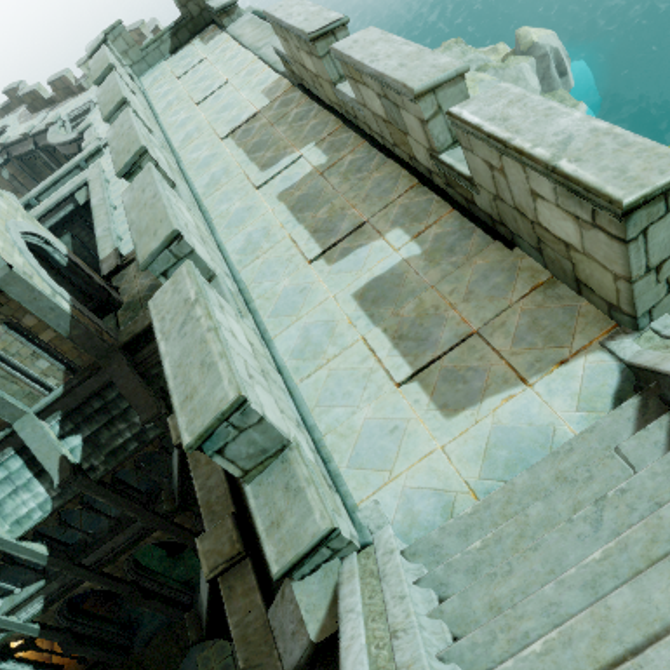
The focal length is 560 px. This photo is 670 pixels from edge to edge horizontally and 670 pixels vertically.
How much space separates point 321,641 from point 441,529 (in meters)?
1.21

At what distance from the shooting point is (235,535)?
10.0 m

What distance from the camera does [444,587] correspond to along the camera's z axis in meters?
3.54

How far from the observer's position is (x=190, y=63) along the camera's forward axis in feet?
50.6

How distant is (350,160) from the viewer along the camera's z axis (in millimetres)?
8438

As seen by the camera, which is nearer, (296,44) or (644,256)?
(644,256)

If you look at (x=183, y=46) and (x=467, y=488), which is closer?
(x=467, y=488)

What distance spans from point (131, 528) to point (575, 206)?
19.0 meters

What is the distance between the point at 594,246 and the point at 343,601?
126 inches

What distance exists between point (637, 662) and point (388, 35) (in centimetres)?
709

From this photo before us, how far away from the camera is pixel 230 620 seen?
362 inches

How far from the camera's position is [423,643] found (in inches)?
116

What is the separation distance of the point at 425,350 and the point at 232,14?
45.1 feet

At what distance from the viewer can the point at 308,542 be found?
13.4 feet

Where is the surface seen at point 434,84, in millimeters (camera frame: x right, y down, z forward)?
(1019, -2504, 5816)

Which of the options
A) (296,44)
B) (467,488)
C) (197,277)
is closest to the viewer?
(467,488)

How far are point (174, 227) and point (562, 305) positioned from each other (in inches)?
168

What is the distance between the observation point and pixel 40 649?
21.5 meters

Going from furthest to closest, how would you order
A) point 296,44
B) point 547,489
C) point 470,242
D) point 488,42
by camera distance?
point 488,42 > point 296,44 > point 470,242 > point 547,489

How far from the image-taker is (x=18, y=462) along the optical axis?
17161 millimetres

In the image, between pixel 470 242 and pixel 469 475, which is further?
pixel 470 242

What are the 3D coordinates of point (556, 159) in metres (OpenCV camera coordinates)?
(1.62, -1.27, 4.12)

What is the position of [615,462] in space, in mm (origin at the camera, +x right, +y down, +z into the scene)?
(1846, 842, 3527)
